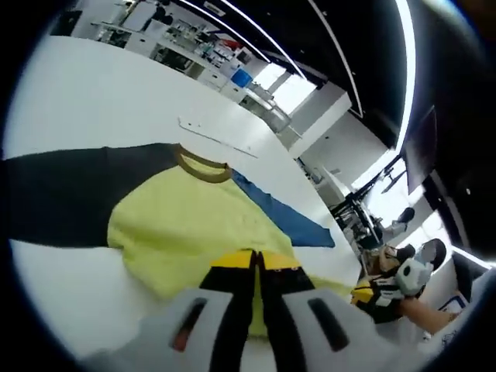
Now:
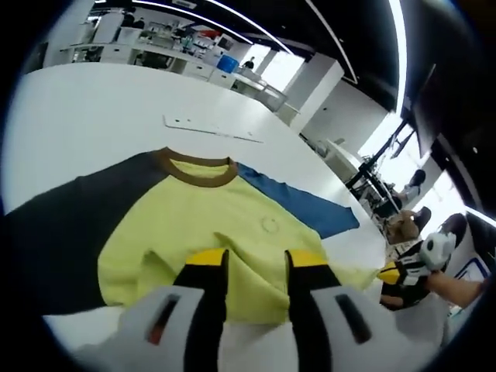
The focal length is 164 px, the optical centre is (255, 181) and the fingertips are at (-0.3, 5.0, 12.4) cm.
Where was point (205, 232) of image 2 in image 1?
[198, 216]
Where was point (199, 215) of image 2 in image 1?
[195, 199]
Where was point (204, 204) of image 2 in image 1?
[200, 194]
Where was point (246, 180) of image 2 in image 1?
[237, 184]
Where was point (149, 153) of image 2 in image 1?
[164, 145]
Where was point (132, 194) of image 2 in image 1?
[147, 172]
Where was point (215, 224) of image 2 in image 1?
[206, 209]
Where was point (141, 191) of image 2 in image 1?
[154, 171]
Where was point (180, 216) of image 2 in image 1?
[181, 196]
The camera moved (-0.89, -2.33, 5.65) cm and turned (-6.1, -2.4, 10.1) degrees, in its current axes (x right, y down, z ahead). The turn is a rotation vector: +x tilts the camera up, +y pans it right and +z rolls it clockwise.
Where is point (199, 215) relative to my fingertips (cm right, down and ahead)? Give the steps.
Match in image 1: (195, 199)
Lens distortion: small
Without the rotation = (195, 199) rotated by (6.1, 2.4, -10.1) degrees = (206, 191)
Parallax in y = 191 − 215 = -24 px
Pixels from centre = 191 − 181 = 10 px
Depth = (focal length × move down − pixels from centre × move ahead) ÷ parallax = (164 × (-2.33) − 10 × 5.65) ÷ (-24) = (-382.12 − 56.5) ÷ (-24) = -438.62 ÷ (-24) = 18.3 cm
Right of the camera ≈ -6.6 cm
Down from the camera ≈ 3.9 cm
Offset = (right, down, depth) − fingertips = (-6.6, 3.9, 18.3) − (-0.3, 5.0, 12.4) = (-6.3, -1.1, 5.9) cm
Would the fingertips close on that exact spot? no
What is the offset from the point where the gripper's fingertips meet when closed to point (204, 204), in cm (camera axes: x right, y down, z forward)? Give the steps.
Match in image 1: (200, 194)
Lens distortion: small
Without the rotation = (200, 194) rotated by (6.1, 2.4, -10.1) degrees = (209, 185)
Parallax in y = 185 − 204 = -19 px
Pixels from centre = 185 − 181 = 4 px
Depth = (focal length × move down − pixels from centre × move ahead) ÷ parallax = (164 × (-2.33) − 4 × 5.65) ÷ (-19) = (-382.12 − 22.6) ÷ (-19) = -404.72 ÷ (-19) = 21.3 cm
Right of the camera ≈ -6.9 cm
Down from the camera ≈ 3.1 cm
Offset = (right, down, depth) − fingertips = (-6.9, 3.1, 21.3) − (-0.3, 5.0, 12.4) = (-6.6, -1.9, 8.9) cm
Would the fingertips close on that exact spot? no
